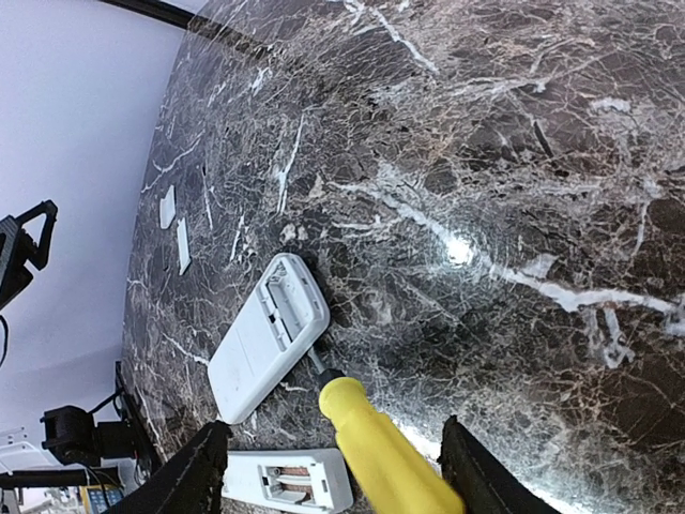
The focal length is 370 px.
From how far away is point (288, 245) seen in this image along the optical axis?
0.23 m

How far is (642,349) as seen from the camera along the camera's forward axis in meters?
0.09

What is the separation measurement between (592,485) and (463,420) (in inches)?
2.35

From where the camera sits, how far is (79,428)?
15.99 inches

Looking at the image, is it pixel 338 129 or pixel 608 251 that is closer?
pixel 608 251

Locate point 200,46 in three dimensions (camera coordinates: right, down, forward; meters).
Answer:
(-0.201, -0.321, 0.470)

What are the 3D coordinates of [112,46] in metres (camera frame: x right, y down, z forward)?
(-0.425, -0.408, 0.540)

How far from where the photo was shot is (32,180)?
0.49 meters

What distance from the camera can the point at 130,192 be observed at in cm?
62.0

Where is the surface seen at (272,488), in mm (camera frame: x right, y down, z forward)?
(-37, 141, 191)

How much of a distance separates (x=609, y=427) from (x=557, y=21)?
6.31 inches

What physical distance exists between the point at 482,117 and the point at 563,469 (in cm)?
14.5

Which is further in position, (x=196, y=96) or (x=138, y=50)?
(x=138, y=50)

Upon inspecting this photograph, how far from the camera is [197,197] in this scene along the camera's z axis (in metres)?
0.36

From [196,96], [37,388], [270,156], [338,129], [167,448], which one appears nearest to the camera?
[338,129]

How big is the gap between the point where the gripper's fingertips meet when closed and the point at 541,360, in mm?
79

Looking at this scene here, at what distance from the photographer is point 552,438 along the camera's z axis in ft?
0.34

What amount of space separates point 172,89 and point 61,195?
280 millimetres

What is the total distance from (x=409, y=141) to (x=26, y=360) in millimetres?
755

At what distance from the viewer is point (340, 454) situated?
0.17 meters

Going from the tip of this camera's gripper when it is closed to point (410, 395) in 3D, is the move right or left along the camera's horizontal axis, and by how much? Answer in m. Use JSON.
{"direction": "right", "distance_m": 0.034}

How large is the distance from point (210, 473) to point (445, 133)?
0.16 meters

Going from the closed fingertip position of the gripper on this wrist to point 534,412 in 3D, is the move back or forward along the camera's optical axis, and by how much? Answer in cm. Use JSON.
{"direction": "forward", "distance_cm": 1.9}

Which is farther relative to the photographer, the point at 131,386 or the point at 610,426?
the point at 131,386

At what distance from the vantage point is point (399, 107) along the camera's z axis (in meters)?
0.18

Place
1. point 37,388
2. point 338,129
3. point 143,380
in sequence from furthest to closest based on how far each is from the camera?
point 37,388
point 143,380
point 338,129

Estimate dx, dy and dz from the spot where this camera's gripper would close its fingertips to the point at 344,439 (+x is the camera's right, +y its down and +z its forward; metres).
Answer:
(0.003, 0.004, 0.009)
